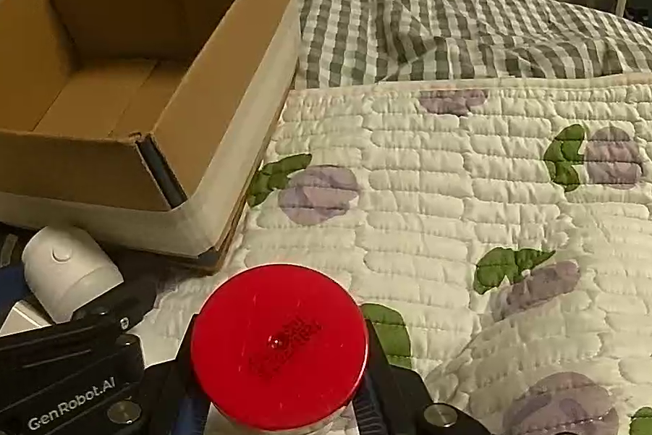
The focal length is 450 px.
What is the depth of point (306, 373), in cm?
8.3
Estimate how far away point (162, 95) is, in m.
0.326
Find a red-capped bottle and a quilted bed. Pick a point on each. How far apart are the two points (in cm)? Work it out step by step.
Red-capped bottle: pixel (279, 350), depth ≈ 8.6 cm
Quilted bed: pixel (536, 234), depth ≈ 22.2 cm
Difference across the image ≈ 14.5 cm
Depth difference = 22.2 - 8.6 = 13.6 cm
Distance = √(difference across the image² + depth difference²) = √(14.5² + 13.6²) = 19.9 cm
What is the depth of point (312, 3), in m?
0.385
